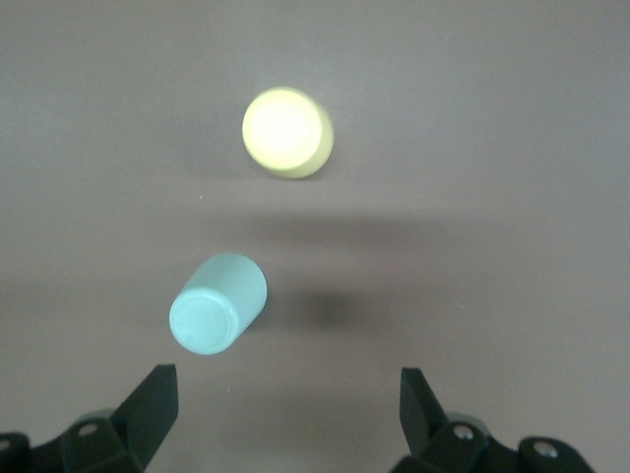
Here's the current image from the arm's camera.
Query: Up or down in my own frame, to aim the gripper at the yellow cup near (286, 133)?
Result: Up.
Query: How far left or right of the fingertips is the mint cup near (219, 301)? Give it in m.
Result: Left: 0.064m.
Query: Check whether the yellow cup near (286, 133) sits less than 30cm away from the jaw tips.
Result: Yes.
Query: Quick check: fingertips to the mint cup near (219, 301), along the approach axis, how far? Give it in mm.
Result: Approximately 133mm.
